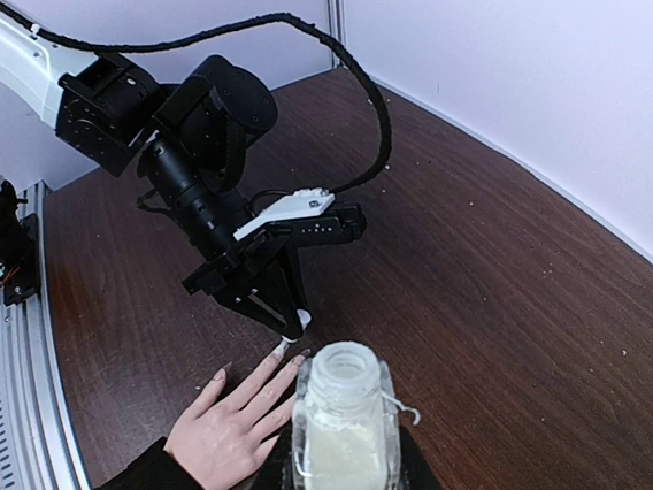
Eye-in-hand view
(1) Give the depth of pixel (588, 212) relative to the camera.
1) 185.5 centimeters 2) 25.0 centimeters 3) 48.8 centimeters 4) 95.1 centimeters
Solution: 3
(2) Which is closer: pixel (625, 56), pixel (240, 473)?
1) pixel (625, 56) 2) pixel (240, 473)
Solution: 2
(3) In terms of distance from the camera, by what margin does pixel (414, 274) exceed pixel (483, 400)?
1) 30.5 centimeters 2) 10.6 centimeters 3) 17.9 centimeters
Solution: 2
